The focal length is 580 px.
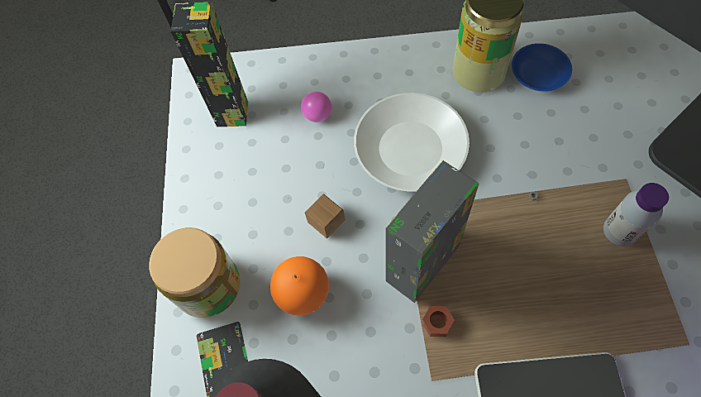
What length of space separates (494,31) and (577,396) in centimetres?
43.6

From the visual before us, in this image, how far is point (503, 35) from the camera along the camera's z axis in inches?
28.21

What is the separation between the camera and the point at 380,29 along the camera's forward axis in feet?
6.887

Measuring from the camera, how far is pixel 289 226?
0.752 m

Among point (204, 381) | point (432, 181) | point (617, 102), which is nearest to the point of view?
point (432, 181)

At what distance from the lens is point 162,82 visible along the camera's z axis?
2050mm

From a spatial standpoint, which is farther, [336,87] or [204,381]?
[336,87]

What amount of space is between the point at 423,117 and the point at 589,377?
38.7cm

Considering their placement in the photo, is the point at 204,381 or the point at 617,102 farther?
the point at 617,102

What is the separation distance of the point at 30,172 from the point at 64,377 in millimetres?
708

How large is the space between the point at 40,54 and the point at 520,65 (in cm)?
194.0

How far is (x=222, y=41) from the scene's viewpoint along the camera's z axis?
2.323 ft

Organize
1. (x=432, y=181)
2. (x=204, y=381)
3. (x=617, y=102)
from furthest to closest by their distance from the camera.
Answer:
1. (x=617, y=102)
2. (x=204, y=381)
3. (x=432, y=181)

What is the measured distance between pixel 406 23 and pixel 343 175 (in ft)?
4.830

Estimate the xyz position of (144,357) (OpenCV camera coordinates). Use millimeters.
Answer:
(-582, 449, 1629)

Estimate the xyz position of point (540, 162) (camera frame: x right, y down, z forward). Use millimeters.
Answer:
(253, -48, 772)

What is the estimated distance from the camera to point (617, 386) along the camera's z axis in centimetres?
63.6

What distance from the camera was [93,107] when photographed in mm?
2018

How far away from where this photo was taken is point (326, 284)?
67.3 centimetres

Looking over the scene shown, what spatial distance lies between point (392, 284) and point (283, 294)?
135 mm

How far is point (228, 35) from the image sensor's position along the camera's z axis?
2.126 meters

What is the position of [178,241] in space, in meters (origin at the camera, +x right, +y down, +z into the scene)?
(-0.193, 0.048, 0.646)
